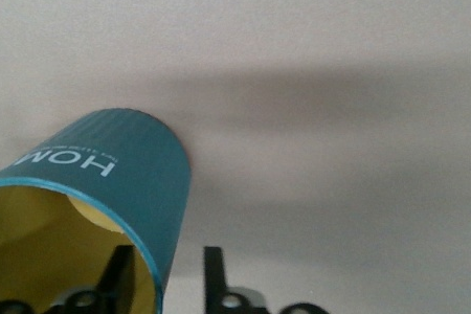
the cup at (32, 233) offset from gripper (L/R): 2.7 inches to the left
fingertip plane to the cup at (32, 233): 1.2 inches
